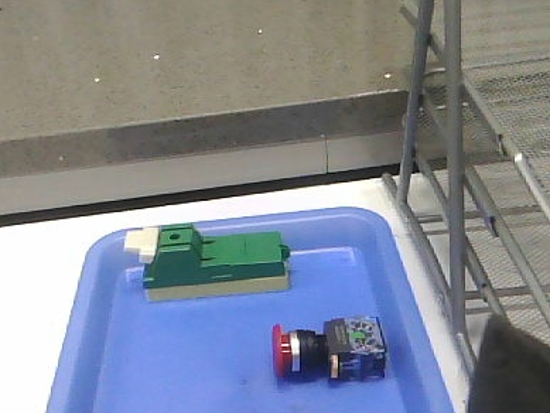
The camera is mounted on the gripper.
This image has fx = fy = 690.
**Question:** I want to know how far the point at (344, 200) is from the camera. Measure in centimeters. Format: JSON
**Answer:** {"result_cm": 66.6}

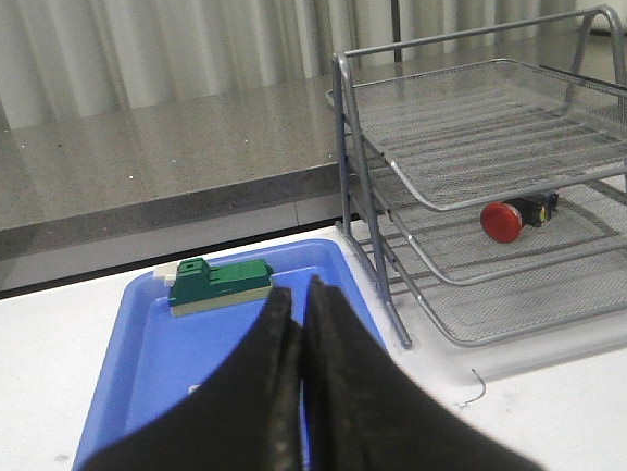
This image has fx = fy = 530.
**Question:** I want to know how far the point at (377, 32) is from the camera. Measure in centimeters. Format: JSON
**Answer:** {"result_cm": 129.0}

